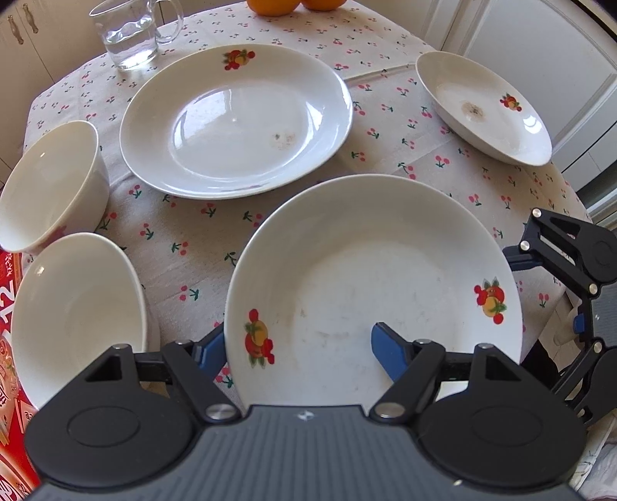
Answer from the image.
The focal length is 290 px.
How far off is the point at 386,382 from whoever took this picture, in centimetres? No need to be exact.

around 16 cm

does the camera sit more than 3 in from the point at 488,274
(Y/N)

Y

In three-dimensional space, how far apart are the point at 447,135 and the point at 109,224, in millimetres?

around 307 mm

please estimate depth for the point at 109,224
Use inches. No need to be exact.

around 7 in

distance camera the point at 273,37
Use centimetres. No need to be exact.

around 28 cm

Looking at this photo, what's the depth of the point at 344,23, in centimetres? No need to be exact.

around 31 cm

